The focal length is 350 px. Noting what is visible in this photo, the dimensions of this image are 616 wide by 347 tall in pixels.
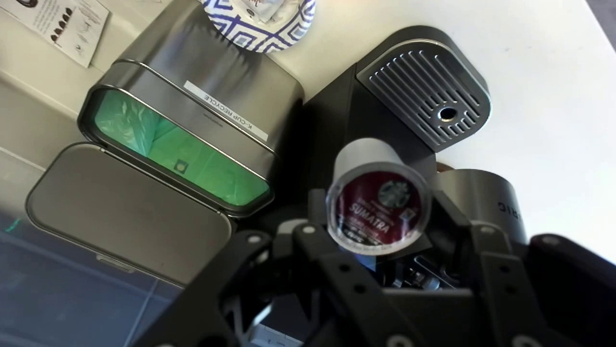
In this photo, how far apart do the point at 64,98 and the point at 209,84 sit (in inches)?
12.67

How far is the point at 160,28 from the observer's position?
43.2cm

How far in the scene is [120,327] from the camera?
1.584ft

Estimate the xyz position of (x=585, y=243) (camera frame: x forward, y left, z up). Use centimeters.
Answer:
(77.2, -59.9, -14.9)

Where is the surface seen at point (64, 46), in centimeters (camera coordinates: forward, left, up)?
(57.1, 39.7, 20.7)

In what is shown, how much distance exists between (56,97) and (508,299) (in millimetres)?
702

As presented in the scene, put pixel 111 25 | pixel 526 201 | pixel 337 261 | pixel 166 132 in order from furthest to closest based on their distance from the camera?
1. pixel 526 201
2. pixel 111 25
3. pixel 166 132
4. pixel 337 261

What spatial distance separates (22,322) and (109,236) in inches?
6.06

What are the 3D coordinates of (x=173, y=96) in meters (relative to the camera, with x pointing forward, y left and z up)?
(0.394, 0.154, 0.087)

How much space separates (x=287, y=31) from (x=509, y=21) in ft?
0.949

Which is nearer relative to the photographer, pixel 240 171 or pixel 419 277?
pixel 419 277

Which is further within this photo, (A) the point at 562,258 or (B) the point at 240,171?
(B) the point at 240,171

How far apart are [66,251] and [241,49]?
1.207ft

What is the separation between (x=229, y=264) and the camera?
4.08 inches

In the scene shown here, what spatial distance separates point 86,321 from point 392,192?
0.490 metres

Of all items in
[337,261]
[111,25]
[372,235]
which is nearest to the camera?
[337,261]

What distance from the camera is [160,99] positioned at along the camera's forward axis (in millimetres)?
383

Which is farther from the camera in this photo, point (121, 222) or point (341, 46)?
point (341, 46)

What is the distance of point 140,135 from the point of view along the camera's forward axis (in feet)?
1.473

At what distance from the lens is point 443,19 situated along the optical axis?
46.3cm

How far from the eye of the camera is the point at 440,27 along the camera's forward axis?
1.552 feet

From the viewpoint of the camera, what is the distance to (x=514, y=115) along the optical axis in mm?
560

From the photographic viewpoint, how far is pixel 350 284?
0.294 feet
